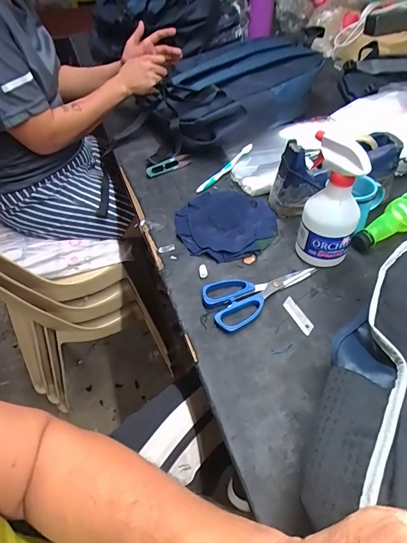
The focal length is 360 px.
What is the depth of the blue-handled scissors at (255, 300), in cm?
51.8
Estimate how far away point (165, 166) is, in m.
0.726
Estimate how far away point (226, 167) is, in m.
0.710
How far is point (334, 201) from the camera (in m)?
0.470
